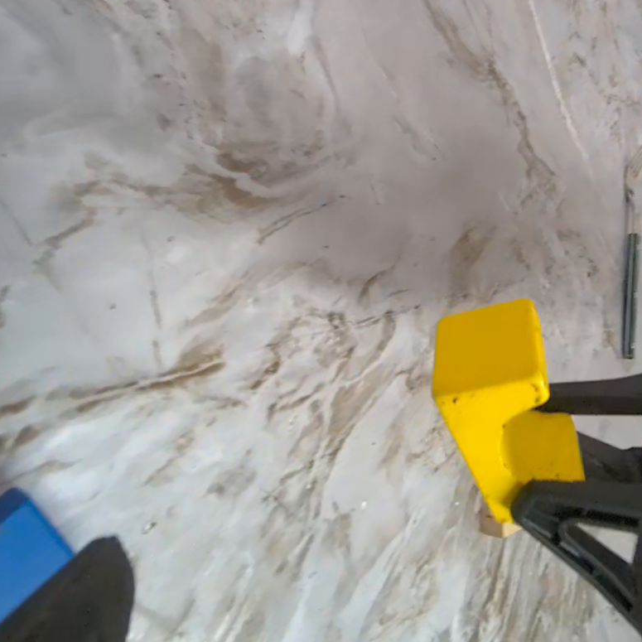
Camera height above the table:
186 millimeters
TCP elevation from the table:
119 millimeters
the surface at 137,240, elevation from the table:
0 millimeters
